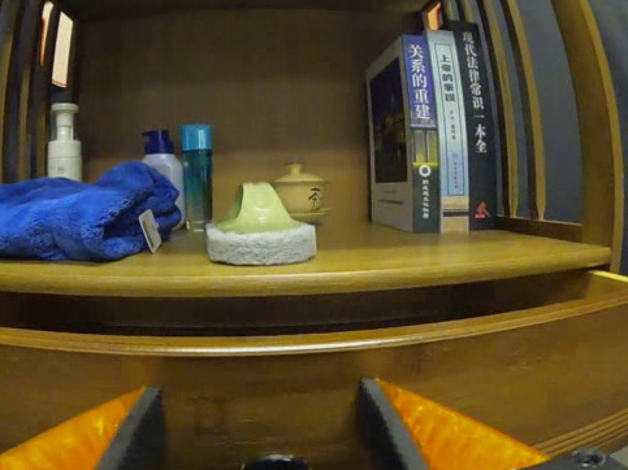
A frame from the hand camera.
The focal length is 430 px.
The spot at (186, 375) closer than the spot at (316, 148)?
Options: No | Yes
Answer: Yes
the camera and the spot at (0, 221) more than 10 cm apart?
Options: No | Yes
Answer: Yes
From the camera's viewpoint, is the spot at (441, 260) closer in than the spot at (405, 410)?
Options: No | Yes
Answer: No
